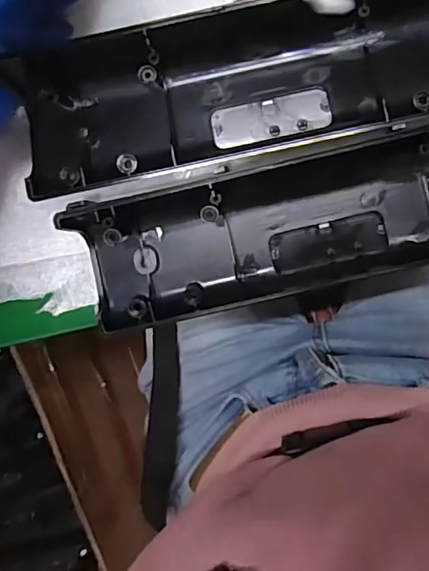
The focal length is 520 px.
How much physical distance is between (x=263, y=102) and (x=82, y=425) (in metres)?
0.51

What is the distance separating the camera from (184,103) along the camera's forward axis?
0.26m

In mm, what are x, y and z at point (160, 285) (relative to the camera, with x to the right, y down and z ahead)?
(-27, -2, 283)

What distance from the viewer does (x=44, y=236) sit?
11.45 inches

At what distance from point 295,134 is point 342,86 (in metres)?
0.03

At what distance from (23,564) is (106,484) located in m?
0.71

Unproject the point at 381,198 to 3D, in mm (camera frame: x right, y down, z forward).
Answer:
(87, -46, 259)

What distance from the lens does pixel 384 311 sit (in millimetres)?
483

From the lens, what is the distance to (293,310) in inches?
20.95

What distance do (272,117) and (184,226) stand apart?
75 millimetres

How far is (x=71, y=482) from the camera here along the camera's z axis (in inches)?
23.92

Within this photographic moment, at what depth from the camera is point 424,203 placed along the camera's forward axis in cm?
25.5

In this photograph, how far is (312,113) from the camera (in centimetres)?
25.5

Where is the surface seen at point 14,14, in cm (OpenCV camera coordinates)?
(-9.8, -13.5, 25.7)

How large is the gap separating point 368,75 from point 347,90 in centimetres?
1.3

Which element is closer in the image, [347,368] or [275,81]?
[275,81]

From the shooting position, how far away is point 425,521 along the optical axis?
0.23 meters

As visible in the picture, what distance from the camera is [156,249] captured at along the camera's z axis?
0.927 ft

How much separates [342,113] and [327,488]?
0.19 metres

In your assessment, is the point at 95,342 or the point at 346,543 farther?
the point at 95,342

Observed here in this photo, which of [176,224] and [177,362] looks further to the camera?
[177,362]

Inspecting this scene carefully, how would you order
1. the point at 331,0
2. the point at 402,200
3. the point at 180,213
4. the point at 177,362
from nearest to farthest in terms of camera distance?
the point at 331,0 < the point at 402,200 < the point at 180,213 < the point at 177,362

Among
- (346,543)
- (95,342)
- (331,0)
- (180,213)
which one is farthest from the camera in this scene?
(95,342)
